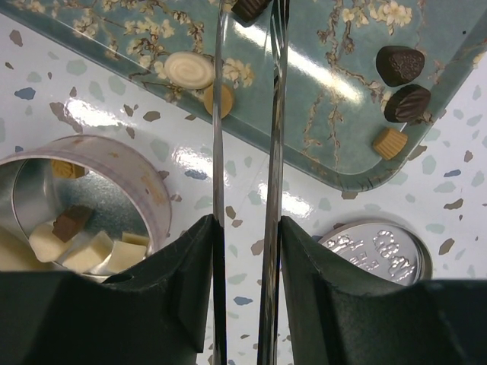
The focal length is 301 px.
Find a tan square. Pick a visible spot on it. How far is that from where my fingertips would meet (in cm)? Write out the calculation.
Where the fingertips would meet: at (246, 223), depth ≈ 14.9 cm
Tan square: at (388, 141), depth ≈ 24.5 cm
Ahead = object depth - fingertip depth = 24.5 - 14.9 = 9.6 cm
Right of the fingertips ≈ 11.5 cm
Down from the fingertips ≈ -5.5 cm
Total distance = sqrt(ahead^2 + right^2 + down^2) = sqrt(9.6^2 + 11.5^2 + (-5.5)^2) = 16.0 cm
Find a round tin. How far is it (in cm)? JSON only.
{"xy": [145, 194], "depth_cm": 22.0}
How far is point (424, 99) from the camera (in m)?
0.23
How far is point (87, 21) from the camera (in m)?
0.22
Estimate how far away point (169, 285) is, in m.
0.07
